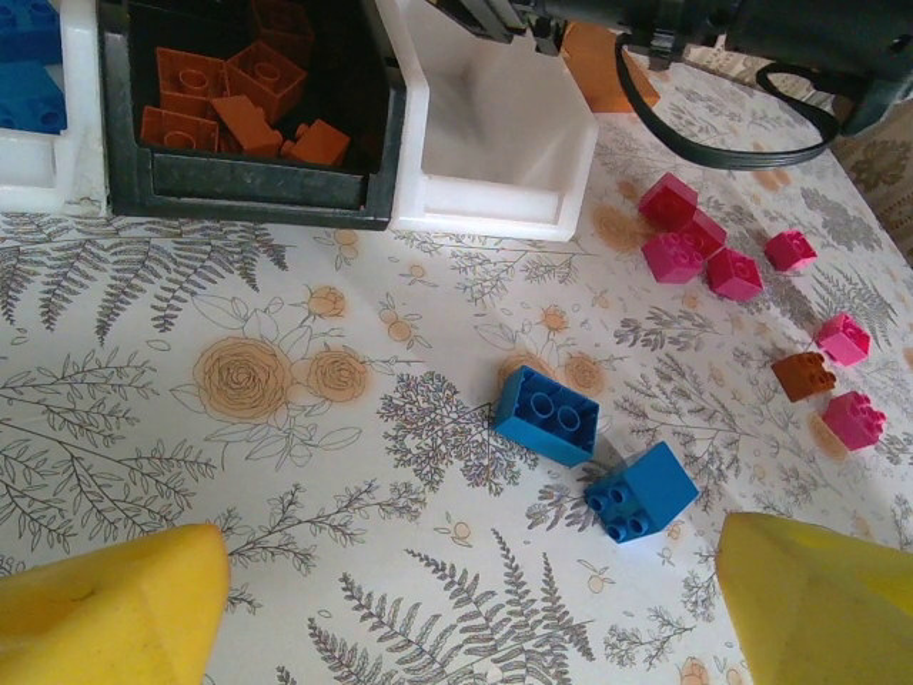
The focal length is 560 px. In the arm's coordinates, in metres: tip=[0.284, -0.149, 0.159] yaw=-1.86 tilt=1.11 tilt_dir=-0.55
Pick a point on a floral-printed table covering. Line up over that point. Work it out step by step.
Floral-printed table covering: pixel (287, 386)
Where the gripper would land: (297, 639)
Error right in the picture ≈ -0.020 m
Error up in the picture ≈ 0.098 m
Picture right, in the arm's axes = (cos(yaw), sin(yaw)) = (cos(-1.86), sin(-1.86)) = (-0.285, -0.958)
Picture up, in the arm's axes = (-sin(yaw), cos(yaw)) = (0.958, -0.285)
Move = error right × picture right + error up × picture up = -0.020 × (-0.285, -0.958) + 0.098 × (0.958, -0.285) = (0.100, -0.009) m
New position = tip + move = (0.284, -0.149) + (0.100, -0.009) = (0.384, -0.158) m
Length of the move = √(0.100² + (-0.009)²) = 0.100 m
Lined up before the move (within 0.02 m)? 0.100 ≥ 0.02, so no
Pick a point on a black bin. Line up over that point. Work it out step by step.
Black bin: pixel (357, 86)
Where the gripper would land: (297, 639)
Error right in the picture ≈ -0.020 m, after correcting for the viewing angle (in raw pixels, the point is right of the landing spot)
Error up in the picture ≈ 0.241 m
Picture right, in the arm's axes = (cos(yaw), sin(yaw)) = (cos(-1.86), sin(-1.86)) = (-0.285, -0.958)
Picture up, in the arm's axes = (-sin(yaw), cos(yaw)) = (0.958, -0.285)
Move = error right × picture right + error up × picture up = -0.020 × (-0.285, -0.958) + 0.241 × (0.958, -0.285) = (0.237, -0.050) m
New position = tip + move = (0.284, -0.149) + (0.237, -0.050) = (0.521, -0.199) m
Length of the move = √(0.237² + (-0.050)²) = 0.242 m
Lined up before the move (within 0.02 m)? 0.242 ≥ 0.02, so no
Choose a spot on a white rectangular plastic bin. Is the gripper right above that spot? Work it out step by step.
White rectangular plastic bin: pixel (500, 134)
Where the gripper would land: (297, 639)
Error right in the picture ≈ 0.085 m
Error up in the picture ≈ 0.307 m
Picture right, in the arm's axes = (cos(yaw), sin(yaw)) = (cos(-1.86), sin(-1.86)) = (-0.285, -0.958)
Picture up, in the arm's axes = (-sin(yaw), cos(yaw)) = (0.958, -0.285)
Move = error right × picture right + error up × picture up = 0.085 × (-0.285, -0.958) + 0.307 × (0.958, -0.285) = (0.270, -0.169) m
New position = tip + move = (0.284, -0.149) + (0.270, -0.169) = (0.554, -0.318) m
Length of the move = √(0.270² + (-0.169)²) = 0.319 m
Lined up (within 0.02 m)? 0.319 ≥ 0.02, so no
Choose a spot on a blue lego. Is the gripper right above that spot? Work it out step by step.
Blue lego: pixel (547, 417)
Where the gripper would land: (297, 639)
Error right in the picture ≈ 0.102 m
Error up in the picture ≈ 0.099 m
Picture right, in the arm's axes = (cos(yaw), sin(yaw)) = (cos(-1.86), sin(-1.86)) = (-0.285, -0.958)
Picture up, in the arm's axes = (-sin(yaw), cos(yaw)) = (0.958, -0.285)
Move = error right × picture right + error up × picture up = 0.102 × (-0.285, -0.958) + 0.099 × (0.958, -0.285) = (0.066, -0.126) m
New position = tip + move = (0.284, -0.149) + (0.066, -0.126) = (0.350, -0.275) m
Length of the move = √(0.066² + (-0.126)²) = 0.142 m
Lined up (within 0.02 m)? 0.142 ≥ 0.02, so no
